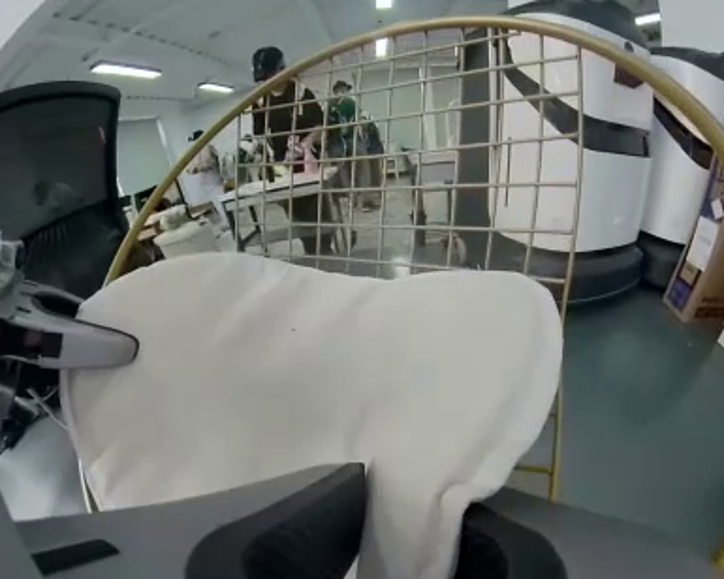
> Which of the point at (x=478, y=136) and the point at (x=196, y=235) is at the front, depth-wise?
the point at (x=478, y=136)
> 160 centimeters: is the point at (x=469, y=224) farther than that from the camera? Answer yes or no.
no
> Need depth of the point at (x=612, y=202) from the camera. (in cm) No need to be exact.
72 centimeters
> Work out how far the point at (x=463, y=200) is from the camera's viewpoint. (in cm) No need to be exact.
124 centimeters
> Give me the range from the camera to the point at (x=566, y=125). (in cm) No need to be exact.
66 centimeters
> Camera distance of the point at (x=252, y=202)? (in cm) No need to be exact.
169 centimeters
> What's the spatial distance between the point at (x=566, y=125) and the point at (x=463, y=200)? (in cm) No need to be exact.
60 centimeters
